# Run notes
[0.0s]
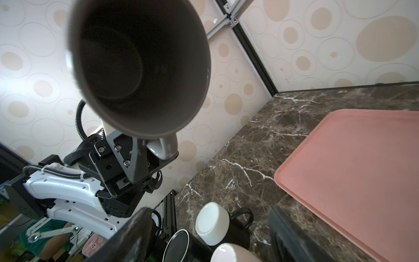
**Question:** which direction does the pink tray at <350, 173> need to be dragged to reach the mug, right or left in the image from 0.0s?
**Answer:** left

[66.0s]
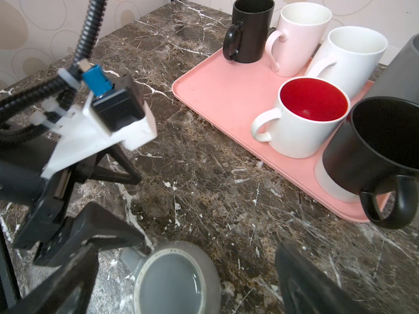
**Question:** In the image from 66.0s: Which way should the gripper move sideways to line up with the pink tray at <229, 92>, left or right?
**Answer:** right

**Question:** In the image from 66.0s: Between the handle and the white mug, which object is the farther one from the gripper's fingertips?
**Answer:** white mug

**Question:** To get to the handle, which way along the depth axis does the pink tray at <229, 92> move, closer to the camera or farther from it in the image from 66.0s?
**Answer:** closer

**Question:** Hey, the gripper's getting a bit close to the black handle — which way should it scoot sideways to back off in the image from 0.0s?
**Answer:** left

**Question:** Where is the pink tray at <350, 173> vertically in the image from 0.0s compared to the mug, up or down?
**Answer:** up

